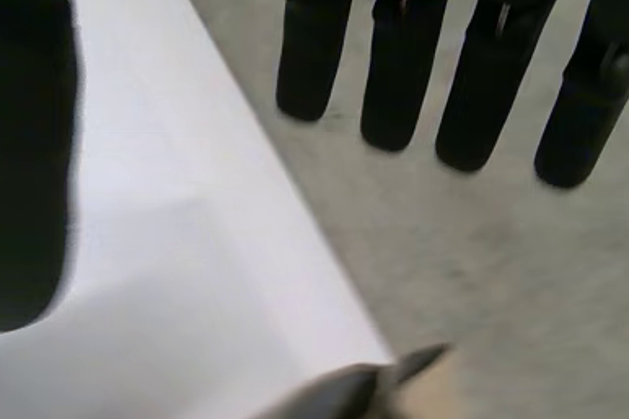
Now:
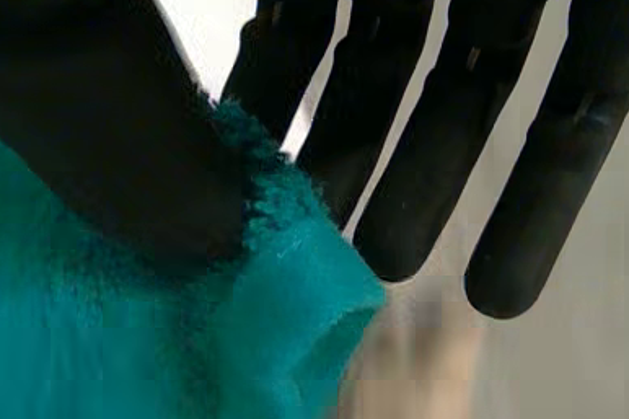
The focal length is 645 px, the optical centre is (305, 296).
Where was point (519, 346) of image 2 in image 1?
[531, 337]
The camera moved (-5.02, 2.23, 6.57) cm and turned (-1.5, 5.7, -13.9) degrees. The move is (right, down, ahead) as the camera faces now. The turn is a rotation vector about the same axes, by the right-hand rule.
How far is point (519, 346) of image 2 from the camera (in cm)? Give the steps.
In image 1: (531, 337)
Lens distortion: small
Without the rotation = (531, 337) rotated by (1.5, -5.7, 13.9) degrees = (448, 363)
Shift in x = 448 - 519 = -71 px
Pixels from centre = 448 - 305 = 143 px
Depth = (focal length · move right - pixels from centre · move ahead) / shift = (645 · (-5.02) - 143 · 6.57) / (-71) = (-3237.9 - 939.51) / (-71) = -4177.41 / (-71) = 58.8 cm
